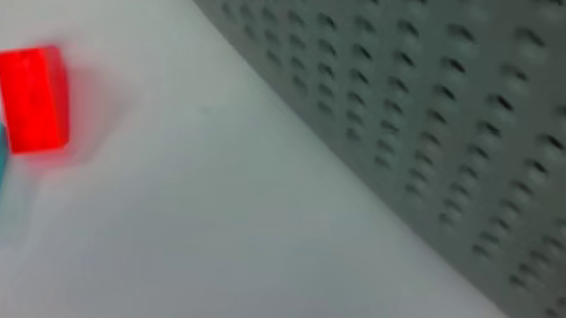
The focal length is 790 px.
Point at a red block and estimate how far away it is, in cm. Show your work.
Location: (30, 72)
Opposite edges: (27, 49), (42, 150)
Span in the image = sqrt((42 - 27)^2 + (150 - 49)^2) = 102 px
True span ≈ 3.0 cm
Depth = focal length * true span / span in the image = 790 * 3.0 / 102 = 23.2 cm
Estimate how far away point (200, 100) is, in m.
0.25
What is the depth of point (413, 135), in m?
0.17
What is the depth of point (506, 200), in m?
0.15
